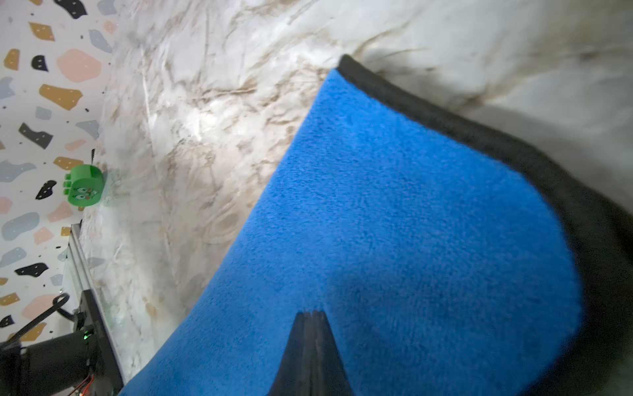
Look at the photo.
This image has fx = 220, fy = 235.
**camera to pixel <559, 319> distance pls
(Unit: mm) Number only.**
67

**Which is the far one, pixel <146, 32> or pixel <379, 35>?**
pixel <146, 32>

**Is pixel <503, 55> nearer the camera than pixel <178, 340> is? (yes/no)**
Yes

**From pixel <559, 319>, how far is pixel <146, 32> in mm? Number only.**
463

